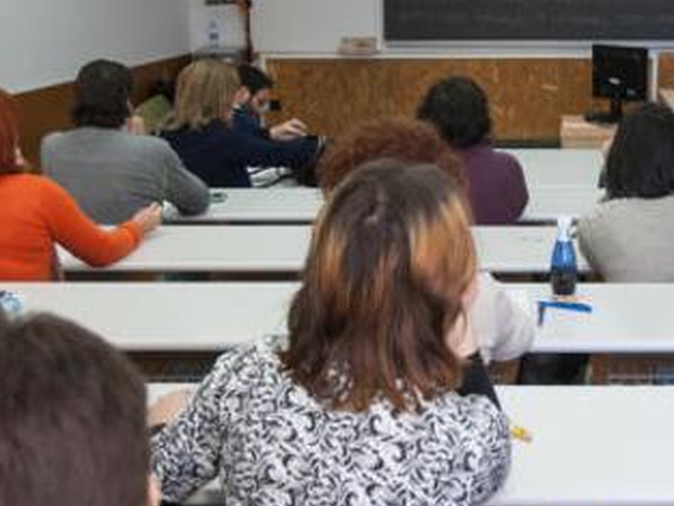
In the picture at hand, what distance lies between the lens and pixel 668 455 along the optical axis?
219cm

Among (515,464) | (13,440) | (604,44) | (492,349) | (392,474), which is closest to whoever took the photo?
(13,440)

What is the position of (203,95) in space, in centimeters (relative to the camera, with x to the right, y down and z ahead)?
(-52, -63, 559)

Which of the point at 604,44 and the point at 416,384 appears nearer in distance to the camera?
the point at 416,384

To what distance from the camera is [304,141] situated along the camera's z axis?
233 inches

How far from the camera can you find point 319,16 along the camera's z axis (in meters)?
9.89

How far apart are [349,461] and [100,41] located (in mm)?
6686

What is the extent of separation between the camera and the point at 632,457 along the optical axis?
2193mm

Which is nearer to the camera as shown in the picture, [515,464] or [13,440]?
[13,440]

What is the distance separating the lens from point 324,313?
1.92 meters

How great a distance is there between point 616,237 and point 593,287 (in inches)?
9.1

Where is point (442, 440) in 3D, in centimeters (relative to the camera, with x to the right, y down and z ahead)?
(15, 26, 188)

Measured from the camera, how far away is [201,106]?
18.4 ft

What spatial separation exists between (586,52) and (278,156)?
4.52 metres

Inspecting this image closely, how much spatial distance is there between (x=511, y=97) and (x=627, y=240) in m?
6.31

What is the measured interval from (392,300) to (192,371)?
6.04 ft

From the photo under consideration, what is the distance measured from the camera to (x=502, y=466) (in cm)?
196

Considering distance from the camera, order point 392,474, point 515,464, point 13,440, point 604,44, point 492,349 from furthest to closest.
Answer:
point 604,44, point 492,349, point 515,464, point 392,474, point 13,440

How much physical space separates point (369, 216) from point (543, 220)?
3.08 m

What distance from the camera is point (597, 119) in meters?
7.62

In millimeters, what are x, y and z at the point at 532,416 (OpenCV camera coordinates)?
(359, 301, 2430)

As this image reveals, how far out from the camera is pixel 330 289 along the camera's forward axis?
1916 mm

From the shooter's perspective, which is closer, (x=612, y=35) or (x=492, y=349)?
(x=492, y=349)
